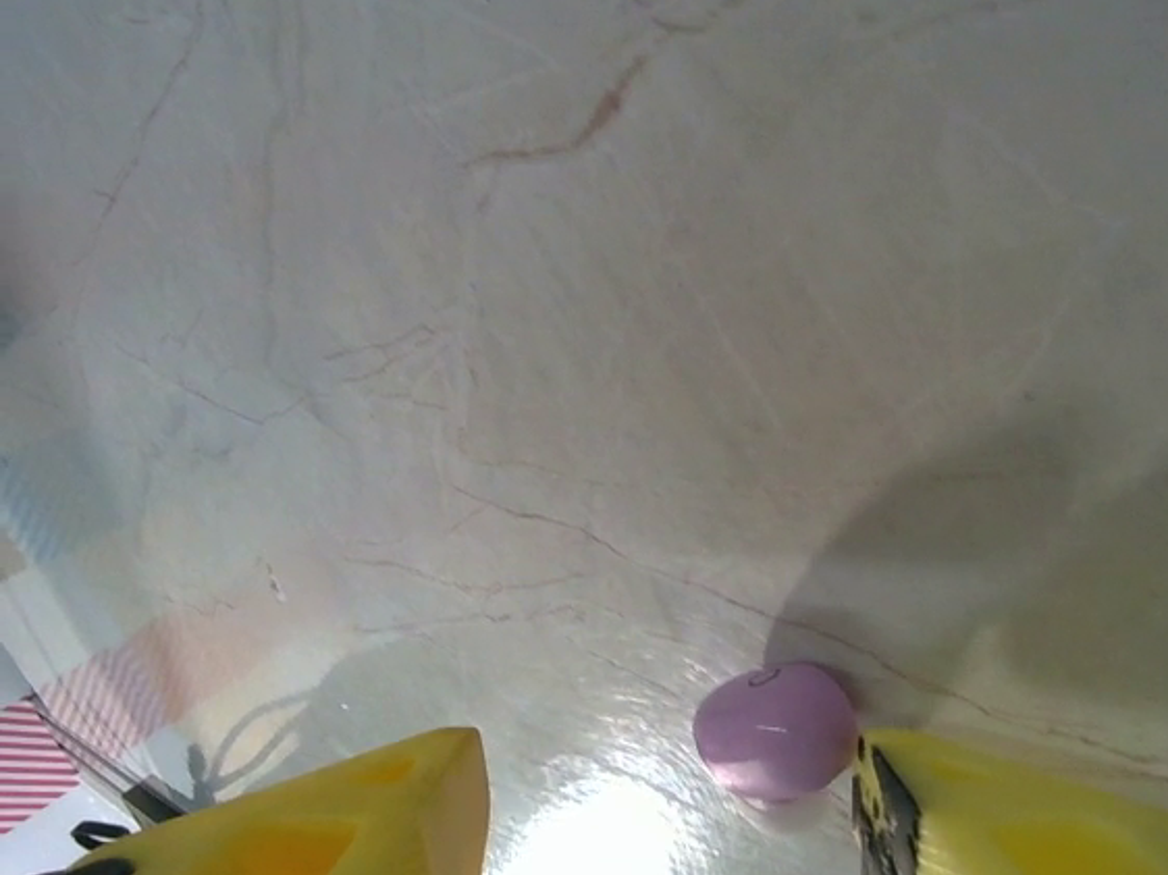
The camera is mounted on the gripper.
I'm about to grab the lilac earbud. How wide is it? I need it in cm.

2.0cm

Tell me the distance from the viewpoint to the lilac earbud. I need it in cm.

9.5cm

